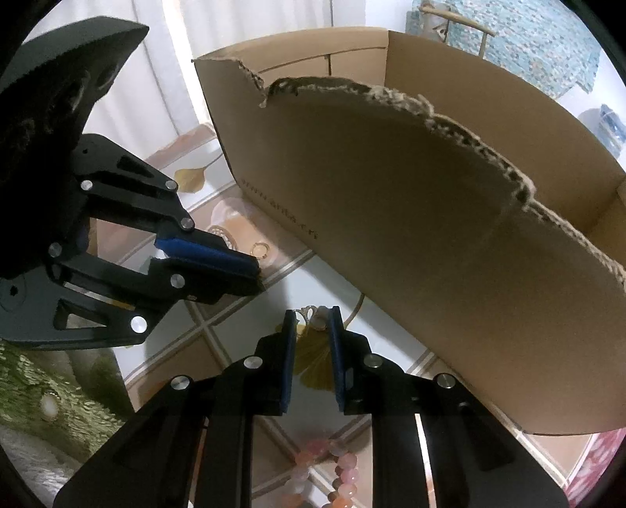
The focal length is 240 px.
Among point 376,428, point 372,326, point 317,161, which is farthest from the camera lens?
point 372,326

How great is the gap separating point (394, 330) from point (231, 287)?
3.65 inches

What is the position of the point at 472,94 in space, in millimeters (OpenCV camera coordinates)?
(161, -163, 155)

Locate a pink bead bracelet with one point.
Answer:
(329,473)

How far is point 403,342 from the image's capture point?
0.121m

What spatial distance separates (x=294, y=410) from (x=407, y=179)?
0.381 ft

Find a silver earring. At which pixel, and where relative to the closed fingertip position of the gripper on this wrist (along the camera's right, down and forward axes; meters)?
(313, 315), offset (0.001, -0.005, 0.004)

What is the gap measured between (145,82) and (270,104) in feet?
3.973

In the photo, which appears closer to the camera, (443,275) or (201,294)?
(443,275)

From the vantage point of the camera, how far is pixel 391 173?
0.059 metres

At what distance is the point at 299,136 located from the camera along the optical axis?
0.076 meters

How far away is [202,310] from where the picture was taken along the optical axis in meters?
0.137

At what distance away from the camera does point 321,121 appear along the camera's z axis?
0.063m

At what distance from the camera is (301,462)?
0.297ft

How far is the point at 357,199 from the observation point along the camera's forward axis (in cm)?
7.9

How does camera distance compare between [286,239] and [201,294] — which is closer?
[201,294]

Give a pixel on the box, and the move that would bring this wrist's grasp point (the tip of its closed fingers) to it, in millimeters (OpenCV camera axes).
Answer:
(430, 235), offset (34, -43, -66)

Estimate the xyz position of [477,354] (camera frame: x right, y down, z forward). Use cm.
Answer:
(7.3, 4.2, 8.1)

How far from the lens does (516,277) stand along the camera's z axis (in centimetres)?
4.5

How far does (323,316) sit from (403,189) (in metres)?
0.090
